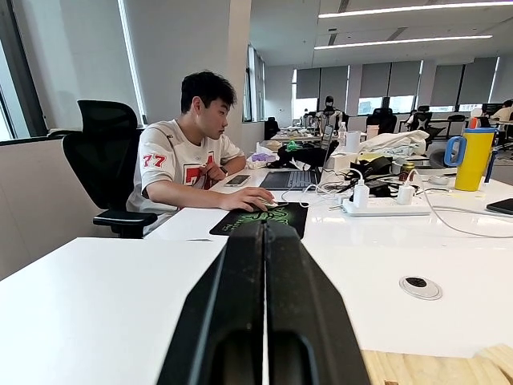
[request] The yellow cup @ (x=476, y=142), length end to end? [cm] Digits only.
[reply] 20
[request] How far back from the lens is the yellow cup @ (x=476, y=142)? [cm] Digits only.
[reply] 78
